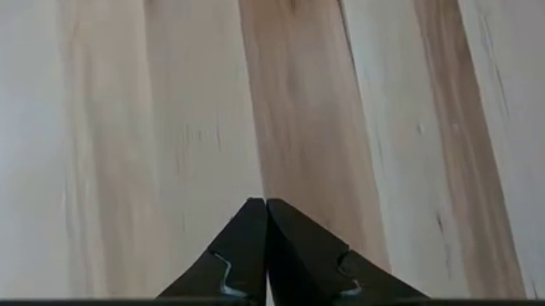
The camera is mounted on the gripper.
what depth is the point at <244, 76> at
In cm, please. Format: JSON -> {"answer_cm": 17.5}
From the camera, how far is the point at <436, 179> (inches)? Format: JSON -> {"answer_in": 6.4}
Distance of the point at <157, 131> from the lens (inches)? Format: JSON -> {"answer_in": 6.9}
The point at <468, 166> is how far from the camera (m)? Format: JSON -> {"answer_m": 0.162}
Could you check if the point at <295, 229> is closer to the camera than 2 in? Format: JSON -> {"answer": false}
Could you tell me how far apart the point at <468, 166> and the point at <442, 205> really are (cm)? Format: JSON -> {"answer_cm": 1.8}
